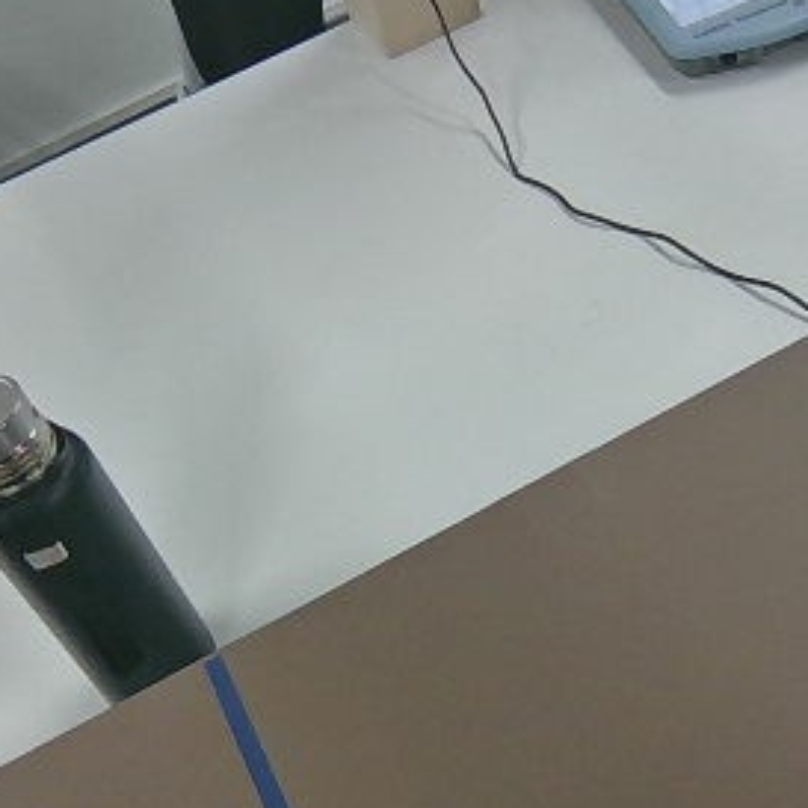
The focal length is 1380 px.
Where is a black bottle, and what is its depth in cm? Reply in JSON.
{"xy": [39, 498], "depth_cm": 65.8}
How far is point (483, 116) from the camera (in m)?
1.117
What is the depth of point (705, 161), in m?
1.021
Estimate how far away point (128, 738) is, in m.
0.664
